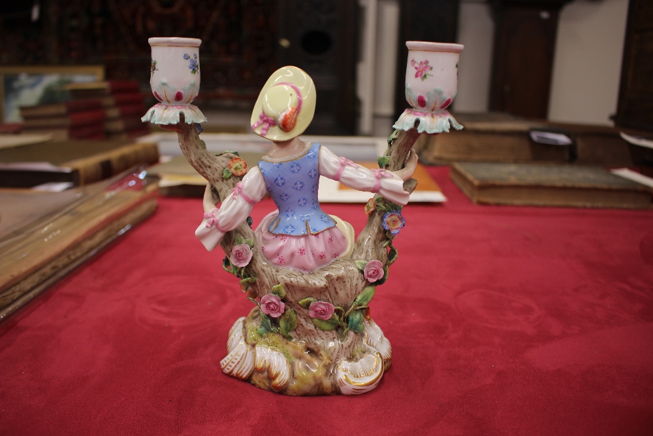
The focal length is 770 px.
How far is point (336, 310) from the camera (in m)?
0.476
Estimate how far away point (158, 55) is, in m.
0.448
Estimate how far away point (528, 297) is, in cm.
60.0
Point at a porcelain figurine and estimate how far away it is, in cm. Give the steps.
Position in the image: (302, 249)
Edge pixels: (276, 71), (323, 393)
Apparent size = √((323 - 276)² + (393 - 71)²) = 325 px
Physical size ≈ 20.2 cm
Depth = focal length × physical size / apparent size = 770 × 20.2 / 325 = 47.9 cm
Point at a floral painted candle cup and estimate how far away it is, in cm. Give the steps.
Position in the image: (430, 86)
Edge pixels: (424, 133), (436, 42)
Apparent size = √((436 - 424)² + (133 - 42)²) = 92 px
Physical size ≈ 5.3 cm
Depth = focal length × physical size / apparent size = 770 × 5.3 / 92 = 44.4 cm
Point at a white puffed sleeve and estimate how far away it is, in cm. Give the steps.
Position in the image: (362, 177)
Edge pixels: (320, 160), (409, 195)
Apparent size = √((409 - 320)² + (195 - 160)²) = 96 px
Physical size ≈ 5.8 cm
Depth = focal length × physical size / apparent size = 770 × 5.8 / 96 = 46.5 cm
